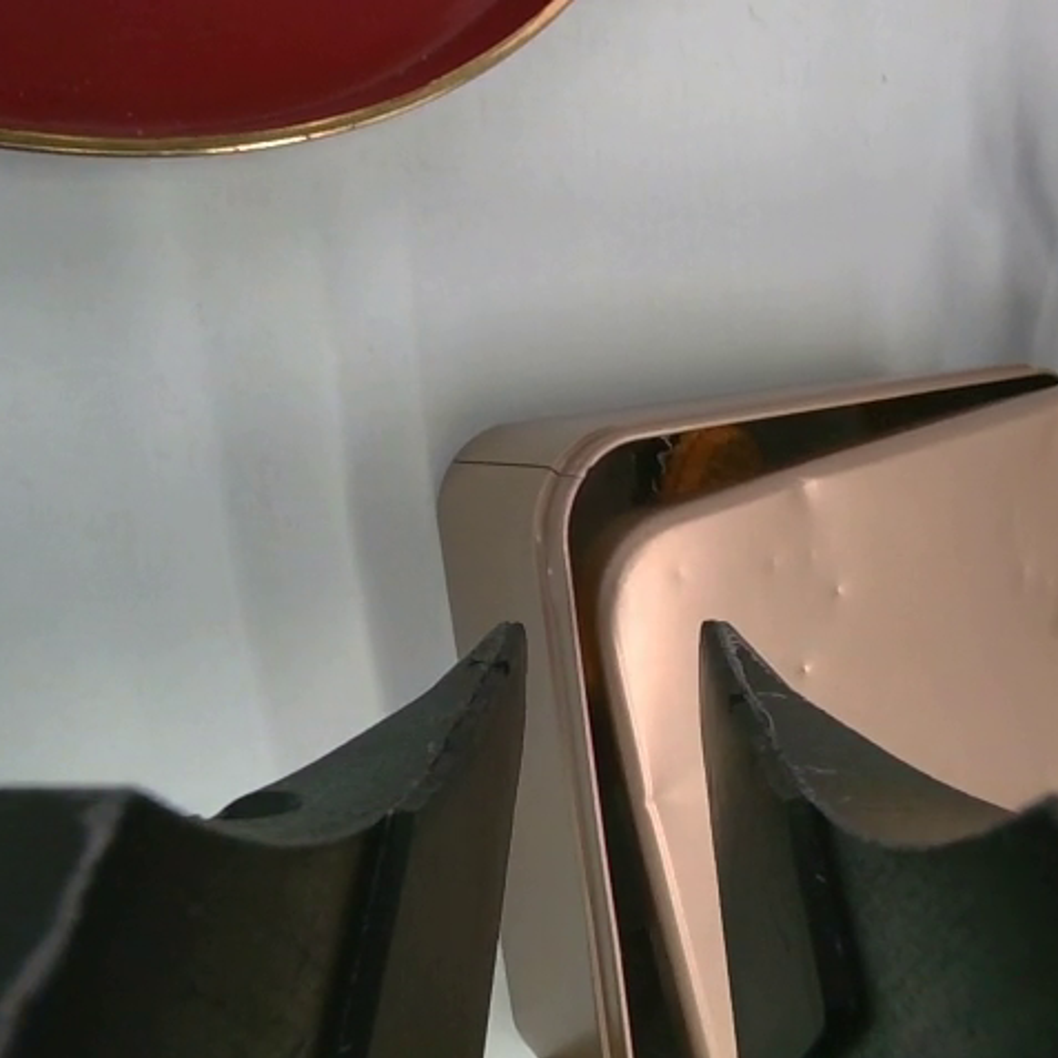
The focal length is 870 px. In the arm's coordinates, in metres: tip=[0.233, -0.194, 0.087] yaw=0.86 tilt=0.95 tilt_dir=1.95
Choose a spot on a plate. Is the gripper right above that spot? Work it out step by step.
Plate: pixel (52, 76)
Where the gripper would land: (525, 616)
Gap right in the picture: about -0.077 m
Gap up in the picture: about 0.103 m
Picture right, in the arm's axes = (cos(yaw), sin(yaw)) = (cos(0.86), sin(0.86)) = (0.652, 0.758)
Picture up, in the arm's axes = (-sin(yaw), cos(yaw)) = (-0.758, 0.652)
Move = gap right * picture right + gap up * picture up = -0.077 * (0.652, 0.758) + 0.103 * (-0.758, 0.652) = (-0.128, 0.009) m
Goal = tip + move = (0.233, -0.194) + (-0.128, 0.009) = (0.105, -0.185) m
Distance to move = sqrt((-0.128)^2 + 0.009^2) = 0.128 m
Lined up (within 0.02 m)? 0.128 >= 0.02, so no
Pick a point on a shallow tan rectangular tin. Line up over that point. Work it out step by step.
Shallow tan rectangular tin: pixel (901, 571)
Where the gripper would land: (525, 616)
Gap right in the picture: about 0.090 m
Gap up in the picture: about 0.005 m
Picture right, in the arm's axes = (cos(yaw), sin(yaw)) = (cos(0.86), sin(0.86)) = (0.652, 0.758)
Picture up, in the arm's axes = (-sin(yaw), cos(yaw)) = (-0.758, 0.652)
Move = gap right * picture right + gap up * picture up = 0.090 * (0.652, 0.758) + 0.005 * (-0.758, 0.652) = (0.055, 0.071) m
Goal = tip + move = (0.233, -0.194) + (0.055, 0.071) = (0.288, -0.123) m
Distance to move = sqrt(0.055^2 + 0.071^2) = 0.090 m
Lined up before moving (within 0.02 m)? 0.090 >= 0.02, so no
